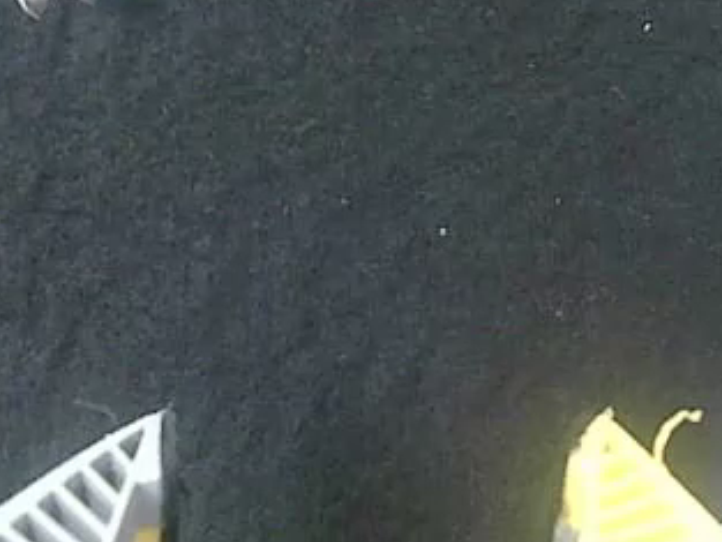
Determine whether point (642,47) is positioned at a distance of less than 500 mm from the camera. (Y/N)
Y
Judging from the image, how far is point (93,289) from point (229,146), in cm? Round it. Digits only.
4
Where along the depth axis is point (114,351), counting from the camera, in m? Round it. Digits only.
0.18
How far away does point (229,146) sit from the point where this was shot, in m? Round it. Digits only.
0.20
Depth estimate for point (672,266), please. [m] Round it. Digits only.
0.21
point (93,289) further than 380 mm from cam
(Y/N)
N
